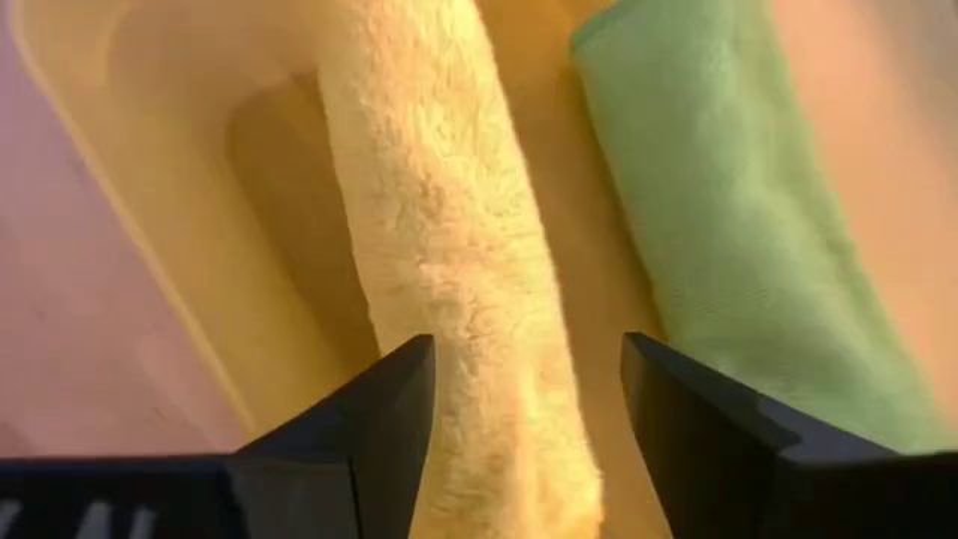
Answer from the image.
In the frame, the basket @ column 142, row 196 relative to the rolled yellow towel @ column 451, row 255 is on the left.
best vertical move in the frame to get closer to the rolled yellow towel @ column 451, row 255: up
